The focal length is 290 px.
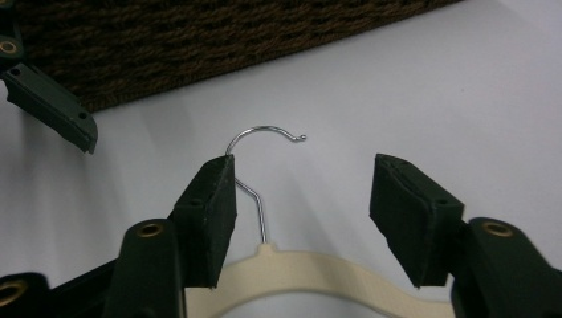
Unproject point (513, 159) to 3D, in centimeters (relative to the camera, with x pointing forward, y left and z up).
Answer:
(17.5, -14.3, -0.1)

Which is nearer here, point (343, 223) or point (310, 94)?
point (343, 223)

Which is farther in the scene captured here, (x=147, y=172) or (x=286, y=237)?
(x=147, y=172)

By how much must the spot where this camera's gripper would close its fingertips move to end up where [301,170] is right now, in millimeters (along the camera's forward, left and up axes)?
(60, -4, 0)

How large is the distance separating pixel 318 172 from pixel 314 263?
5.2 centimetres

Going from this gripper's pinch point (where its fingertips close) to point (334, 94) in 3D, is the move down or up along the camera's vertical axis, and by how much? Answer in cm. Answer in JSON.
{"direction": "up", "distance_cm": 5.2}

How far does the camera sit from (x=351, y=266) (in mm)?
142

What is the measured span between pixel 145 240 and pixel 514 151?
0.211 m

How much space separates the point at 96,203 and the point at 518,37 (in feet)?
1.095

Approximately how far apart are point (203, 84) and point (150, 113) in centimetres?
4.3

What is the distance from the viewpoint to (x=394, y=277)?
0.140 metres

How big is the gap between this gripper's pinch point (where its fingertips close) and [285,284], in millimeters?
59

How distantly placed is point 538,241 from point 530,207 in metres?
0.020

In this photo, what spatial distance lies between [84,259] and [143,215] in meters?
0.034

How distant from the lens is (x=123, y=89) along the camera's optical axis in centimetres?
18.4

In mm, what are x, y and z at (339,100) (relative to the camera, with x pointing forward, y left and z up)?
(201, -42, 41)

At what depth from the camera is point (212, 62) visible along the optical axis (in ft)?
0.635

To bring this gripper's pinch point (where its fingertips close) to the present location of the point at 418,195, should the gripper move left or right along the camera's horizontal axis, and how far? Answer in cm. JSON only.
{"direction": "right", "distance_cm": 2.6}

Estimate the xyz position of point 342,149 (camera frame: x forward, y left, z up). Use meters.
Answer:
(0.180, -0.039, 0.006)

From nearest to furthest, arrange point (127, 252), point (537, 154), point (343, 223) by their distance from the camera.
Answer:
point (127, 252) → point (343, 223) → point (537, 154)

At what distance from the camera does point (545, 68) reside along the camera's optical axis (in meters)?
0.217

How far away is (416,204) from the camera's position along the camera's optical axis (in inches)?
2.87

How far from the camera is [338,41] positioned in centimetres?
23.4

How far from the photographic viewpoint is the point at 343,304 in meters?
0.134

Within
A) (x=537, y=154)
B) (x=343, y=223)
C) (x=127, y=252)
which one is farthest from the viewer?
(x=537, y=154)

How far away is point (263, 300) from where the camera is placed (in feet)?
0.442

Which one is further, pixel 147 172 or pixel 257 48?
pixel 257 48
